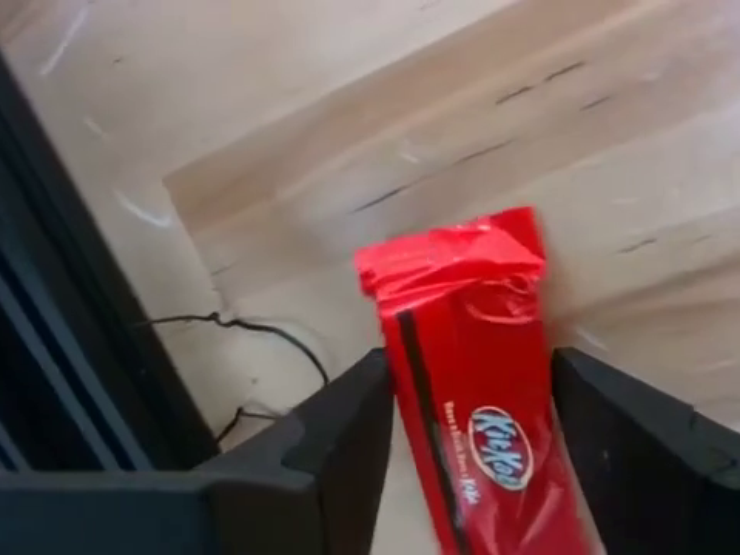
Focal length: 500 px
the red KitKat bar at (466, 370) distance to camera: 9 cm.
